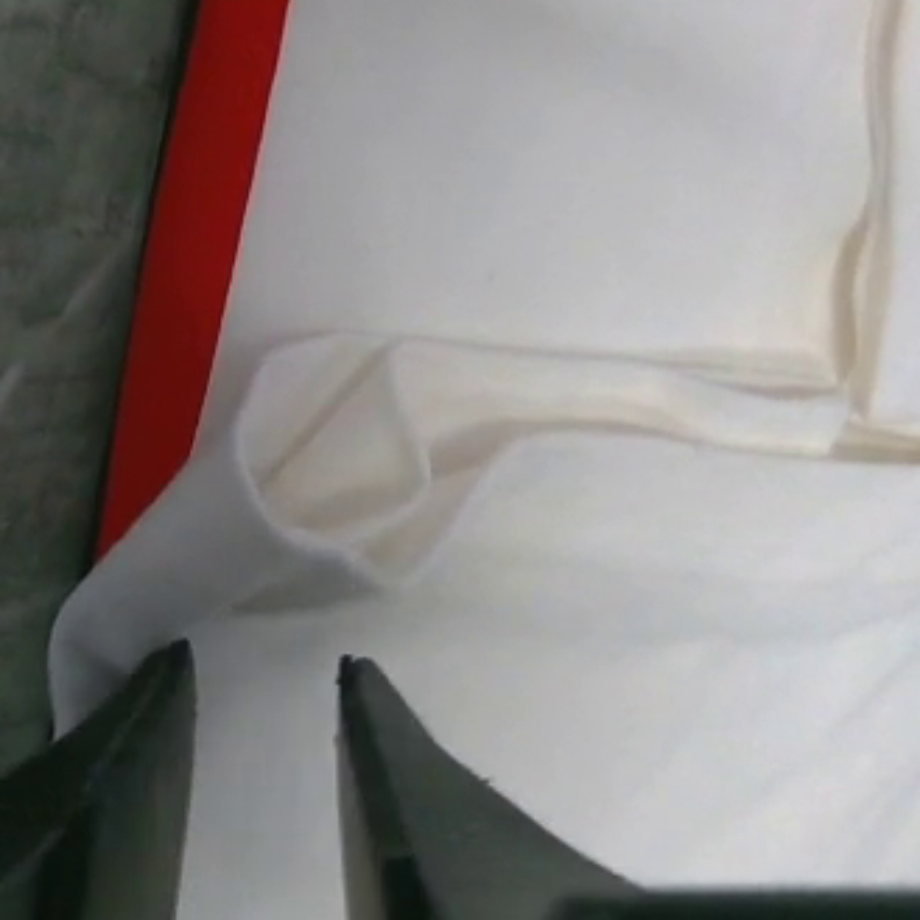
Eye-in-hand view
| the red strip at pixel (x=219, y=113) lateral position vs fingertips | left by 0.5 centimeters |
| end effector to the red strip at pixel (x=219, y=113) axial | 4.0 centimeters |
